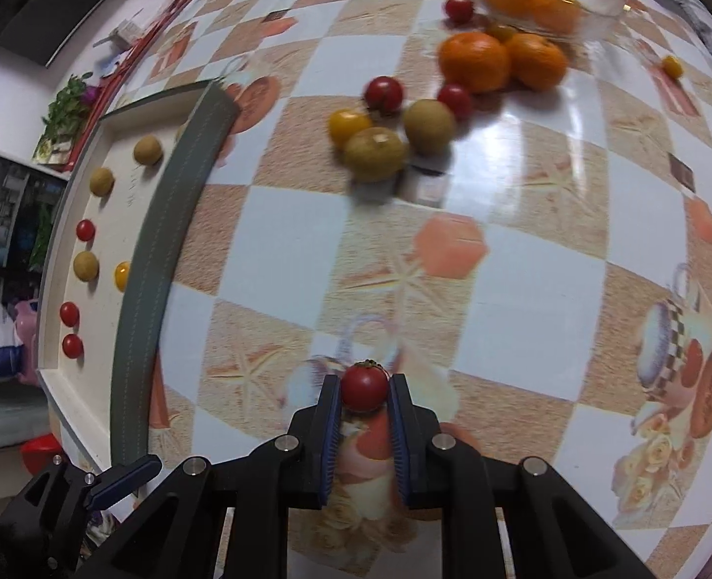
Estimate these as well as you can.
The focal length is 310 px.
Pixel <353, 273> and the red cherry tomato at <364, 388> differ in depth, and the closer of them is the red cherry tomato at <364, 388>.
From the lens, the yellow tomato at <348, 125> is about 130 millimetres away.
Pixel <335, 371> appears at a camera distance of 135 millimetres.
